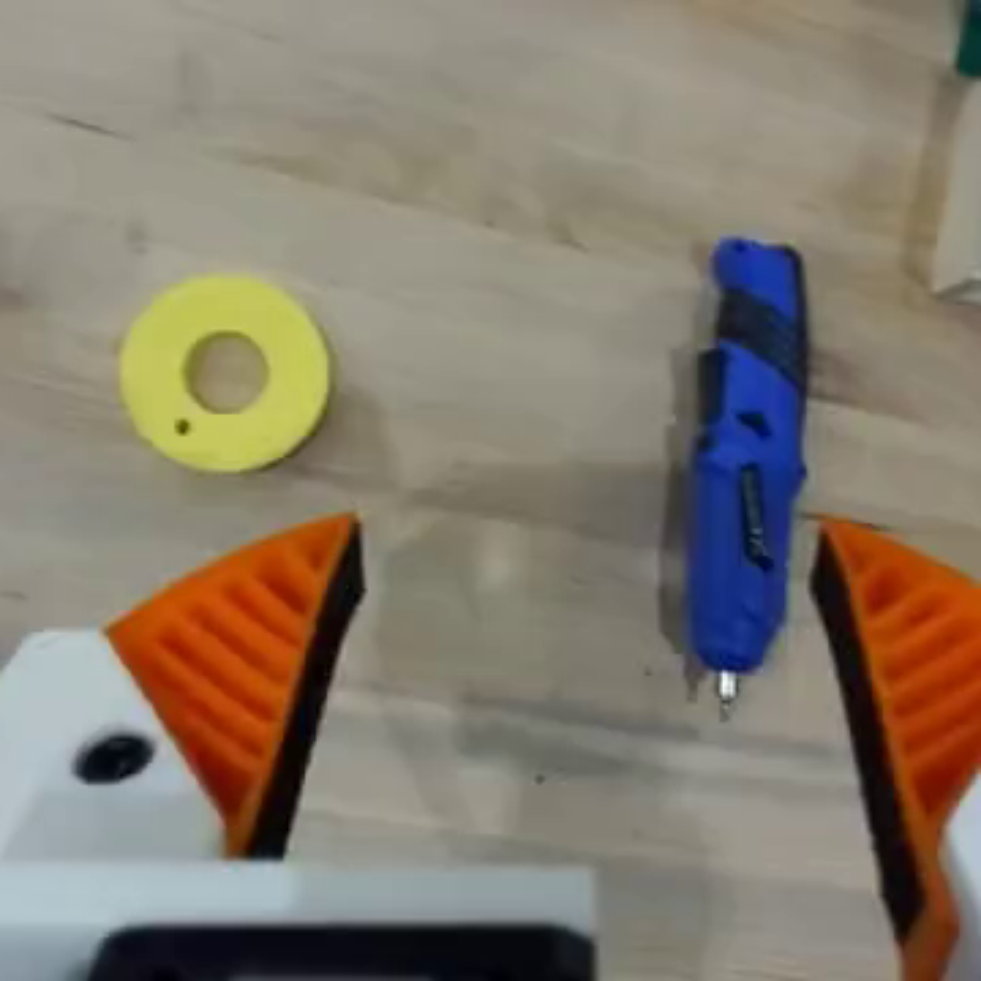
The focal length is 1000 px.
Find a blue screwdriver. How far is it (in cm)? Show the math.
Position in the image: (748, 467)
Endpoints: (735, 705), (761, 242)
Apparent size = √((761 - 735)² + (705 - 242)²) = 464 px
True size ≈ 22.4 cm
Distance = focal length × true size / apparent size = 1000 × 22.4 / 464 = 48.3 cm
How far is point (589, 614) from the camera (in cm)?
48.7
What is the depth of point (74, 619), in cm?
44.6
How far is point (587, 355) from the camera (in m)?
0.492
